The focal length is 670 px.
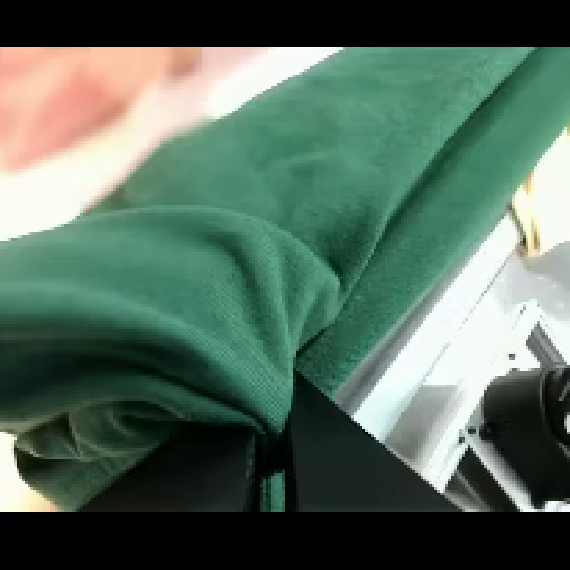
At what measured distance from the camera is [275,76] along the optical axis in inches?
28.00

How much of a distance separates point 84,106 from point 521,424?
0.516 m

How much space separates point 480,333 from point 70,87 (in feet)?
1.725

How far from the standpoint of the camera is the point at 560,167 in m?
0.923

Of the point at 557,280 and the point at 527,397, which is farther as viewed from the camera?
the point at 557,280

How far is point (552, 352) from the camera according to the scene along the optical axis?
839 mm

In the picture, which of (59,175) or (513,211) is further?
(513,211)

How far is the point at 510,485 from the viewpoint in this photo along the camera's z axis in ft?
2.299

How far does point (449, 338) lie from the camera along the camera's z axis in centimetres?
75.2

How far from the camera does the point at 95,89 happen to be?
0.570 meters

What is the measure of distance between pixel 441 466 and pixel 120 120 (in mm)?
448

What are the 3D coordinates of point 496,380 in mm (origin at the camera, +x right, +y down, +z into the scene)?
(233, 105, 735)

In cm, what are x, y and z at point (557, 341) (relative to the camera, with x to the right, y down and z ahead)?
(34.4, 7.2, 84.6)

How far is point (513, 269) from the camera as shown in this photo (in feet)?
2.873

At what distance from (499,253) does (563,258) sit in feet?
0.507

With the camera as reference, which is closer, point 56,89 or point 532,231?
point 56,89

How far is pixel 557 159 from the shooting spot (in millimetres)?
924

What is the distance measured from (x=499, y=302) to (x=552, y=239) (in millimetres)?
145

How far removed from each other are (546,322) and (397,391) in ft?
0.910

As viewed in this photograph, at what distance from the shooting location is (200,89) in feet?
2.107

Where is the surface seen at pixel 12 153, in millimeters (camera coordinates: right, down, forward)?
(-211, -102, 512)
